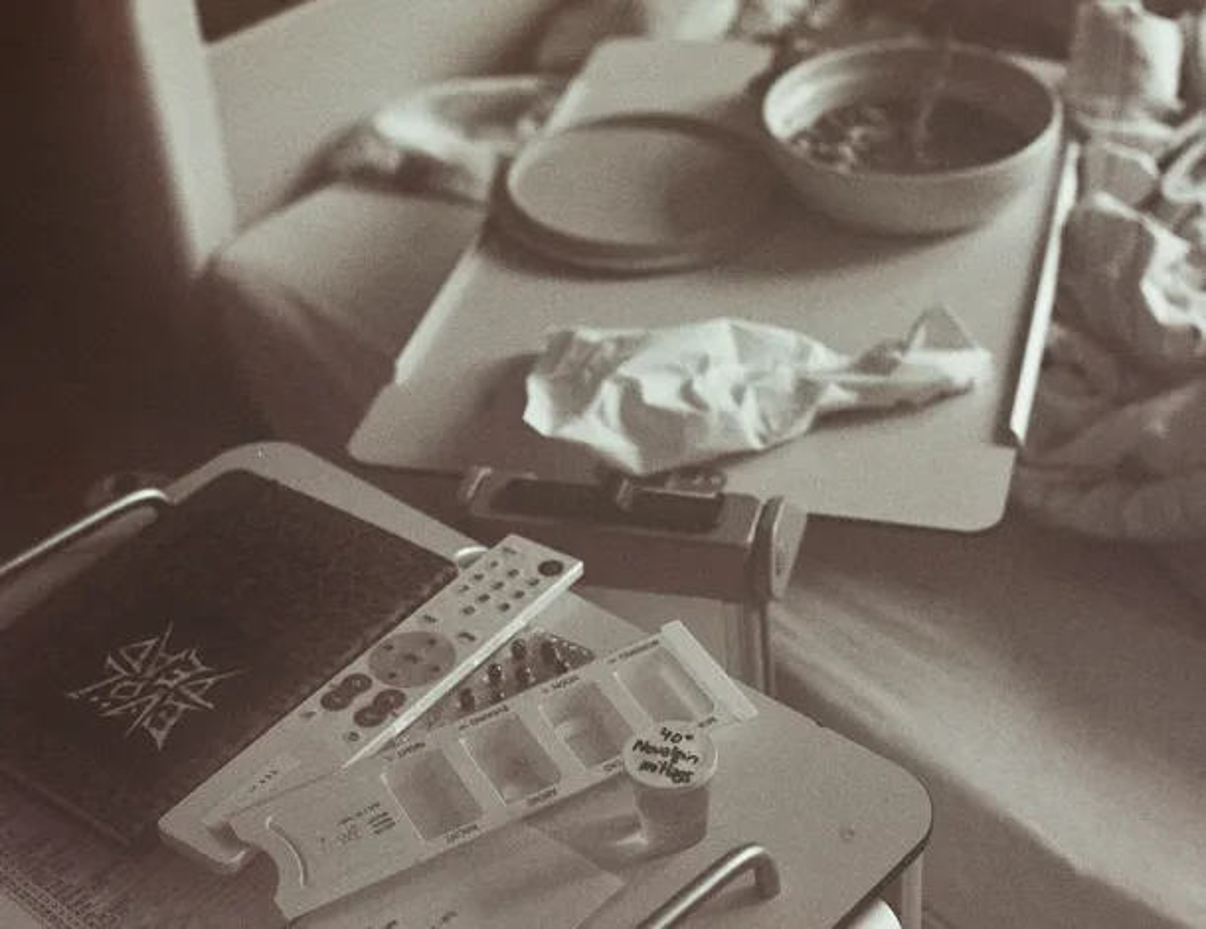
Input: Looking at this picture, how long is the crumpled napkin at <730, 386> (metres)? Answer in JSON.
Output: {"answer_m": 0.236}
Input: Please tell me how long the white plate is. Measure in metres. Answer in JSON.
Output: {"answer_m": 0.157}
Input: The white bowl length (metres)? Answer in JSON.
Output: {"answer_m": 0.168}
